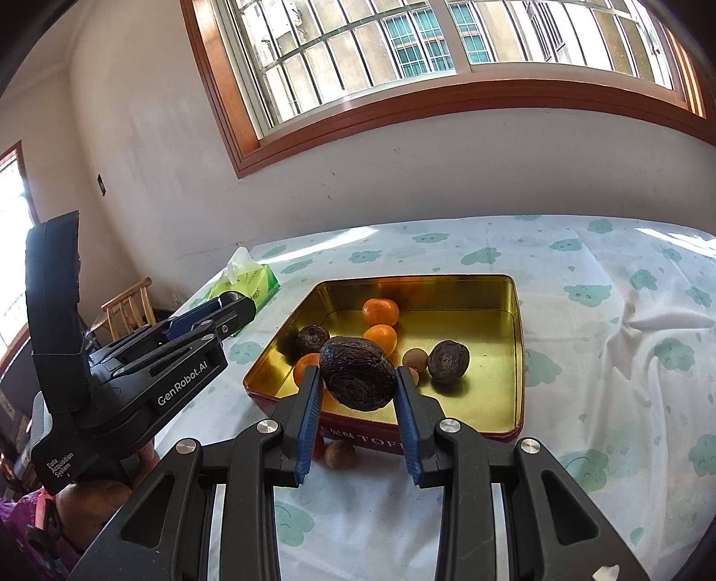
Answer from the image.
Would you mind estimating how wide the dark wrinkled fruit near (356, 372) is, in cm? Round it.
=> 3 centimetres.
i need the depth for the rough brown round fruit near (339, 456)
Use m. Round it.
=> 0.19 metres.
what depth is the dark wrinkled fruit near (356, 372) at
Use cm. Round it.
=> 11 centimetres.
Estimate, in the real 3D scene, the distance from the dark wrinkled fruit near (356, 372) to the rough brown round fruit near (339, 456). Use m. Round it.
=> 0.12 metres.
